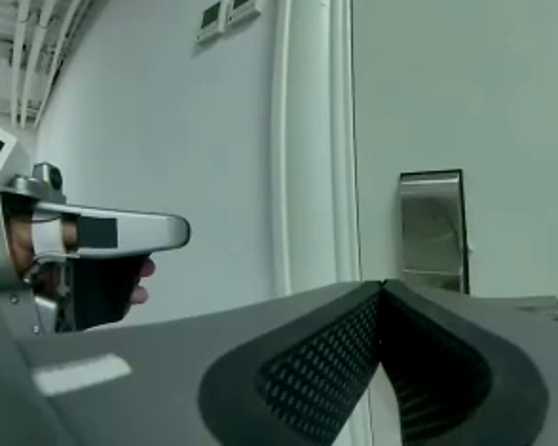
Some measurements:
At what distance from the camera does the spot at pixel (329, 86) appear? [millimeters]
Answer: Its depth is about 335 mm.
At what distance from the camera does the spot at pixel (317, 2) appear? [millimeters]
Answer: Its depth is about 325 mm.
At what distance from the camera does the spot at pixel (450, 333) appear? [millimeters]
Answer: Its depth is about 70 mm.
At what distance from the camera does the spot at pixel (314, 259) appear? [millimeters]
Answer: Its depth is about 374 mm.
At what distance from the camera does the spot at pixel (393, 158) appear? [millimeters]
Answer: Its depth is about 294 mm.
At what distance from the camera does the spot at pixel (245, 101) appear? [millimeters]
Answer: Its depth is about 458 mm.
